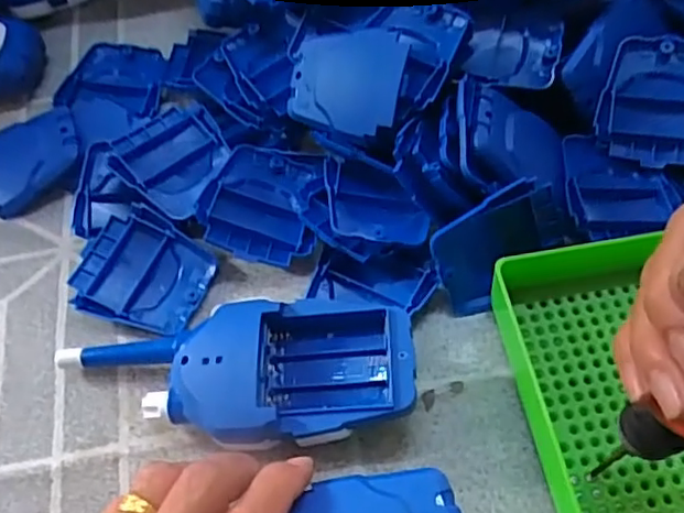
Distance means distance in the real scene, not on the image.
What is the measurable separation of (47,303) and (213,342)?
106 mm

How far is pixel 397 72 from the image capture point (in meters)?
0.330

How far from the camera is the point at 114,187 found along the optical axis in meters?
0.365

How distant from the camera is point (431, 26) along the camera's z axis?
1.120ft

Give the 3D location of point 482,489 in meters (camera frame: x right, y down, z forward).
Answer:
(0.061, 0.101, 0.291)

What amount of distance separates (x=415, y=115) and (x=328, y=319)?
110 millimetres

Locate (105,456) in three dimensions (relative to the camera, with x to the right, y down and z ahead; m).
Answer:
(-0.107, 0.091, 0.302)

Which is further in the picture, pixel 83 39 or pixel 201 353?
pixel 83 39

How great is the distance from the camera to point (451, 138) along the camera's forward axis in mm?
317

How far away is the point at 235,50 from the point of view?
0.382 metres

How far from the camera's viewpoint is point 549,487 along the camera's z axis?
288mm

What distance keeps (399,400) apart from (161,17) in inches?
11.90

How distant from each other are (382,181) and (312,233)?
0.047 metres

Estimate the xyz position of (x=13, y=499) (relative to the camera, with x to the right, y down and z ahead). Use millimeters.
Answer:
(-144, 107, 293)

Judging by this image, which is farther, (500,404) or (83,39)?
(83,39)

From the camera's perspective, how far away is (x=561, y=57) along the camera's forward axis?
348mm

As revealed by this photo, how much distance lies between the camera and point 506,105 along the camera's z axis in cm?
32.7

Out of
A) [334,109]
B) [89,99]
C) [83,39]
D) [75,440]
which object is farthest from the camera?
[83,39]

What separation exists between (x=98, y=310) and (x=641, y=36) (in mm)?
307

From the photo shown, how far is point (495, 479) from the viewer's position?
293 millimetres

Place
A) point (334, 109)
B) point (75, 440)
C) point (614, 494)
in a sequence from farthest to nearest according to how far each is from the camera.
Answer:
1. point (334, 109)
2. point (75, 440)
3. point (614, 494)

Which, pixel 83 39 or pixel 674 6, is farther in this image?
pixel 83 39

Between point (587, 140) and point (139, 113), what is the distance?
0.247 metres
